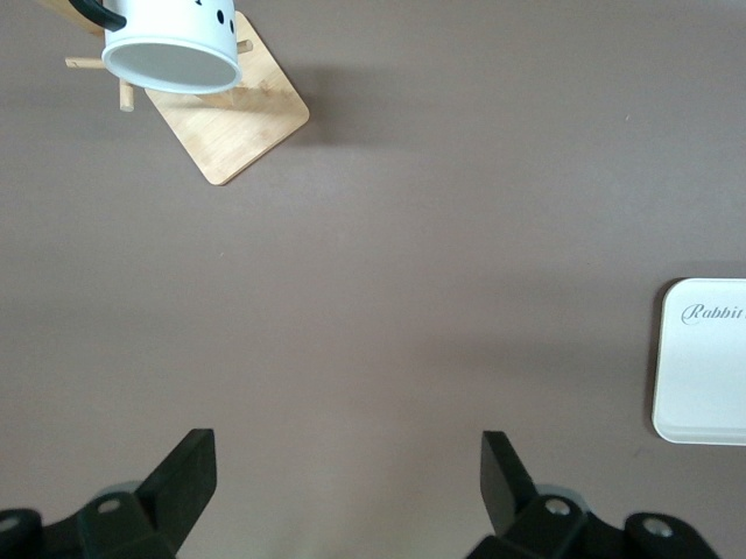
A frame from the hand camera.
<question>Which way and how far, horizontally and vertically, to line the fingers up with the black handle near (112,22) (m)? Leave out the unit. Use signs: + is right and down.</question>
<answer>-0.154, -0.214</answer>
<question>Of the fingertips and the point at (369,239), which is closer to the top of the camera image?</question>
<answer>the point at (369,239)</answer>
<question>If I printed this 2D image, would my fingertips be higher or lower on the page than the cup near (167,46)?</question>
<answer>lower</answer>
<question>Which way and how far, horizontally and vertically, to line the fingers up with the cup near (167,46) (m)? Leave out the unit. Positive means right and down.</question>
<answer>-0.130, -0.209</answer>
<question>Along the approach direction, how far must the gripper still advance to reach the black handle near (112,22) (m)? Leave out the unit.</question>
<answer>0.133</answer>
